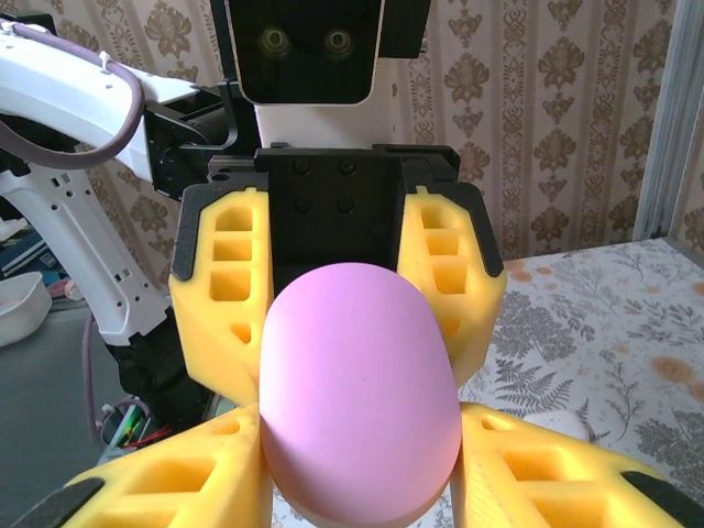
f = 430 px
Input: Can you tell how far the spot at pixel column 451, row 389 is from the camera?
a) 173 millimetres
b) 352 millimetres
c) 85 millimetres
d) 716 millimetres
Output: c
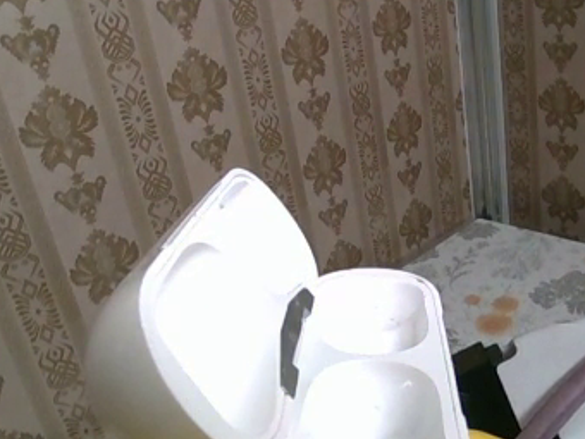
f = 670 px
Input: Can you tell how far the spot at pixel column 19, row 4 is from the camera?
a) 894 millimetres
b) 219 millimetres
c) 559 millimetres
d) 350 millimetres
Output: c
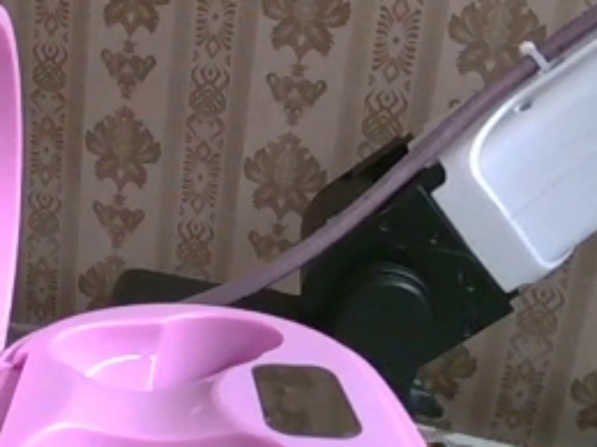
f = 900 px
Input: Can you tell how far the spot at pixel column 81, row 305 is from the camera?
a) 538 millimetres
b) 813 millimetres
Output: b
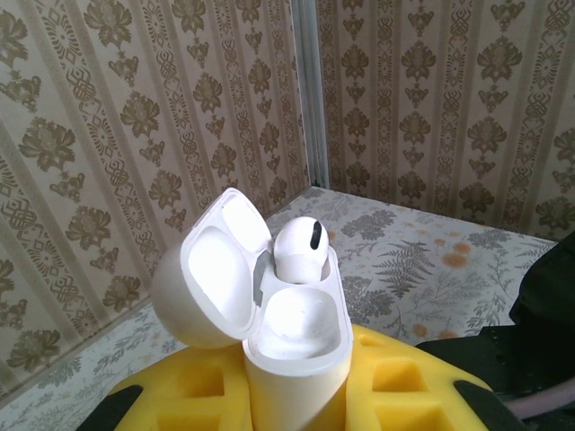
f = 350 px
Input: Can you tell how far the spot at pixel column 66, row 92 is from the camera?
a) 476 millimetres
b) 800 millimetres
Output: a
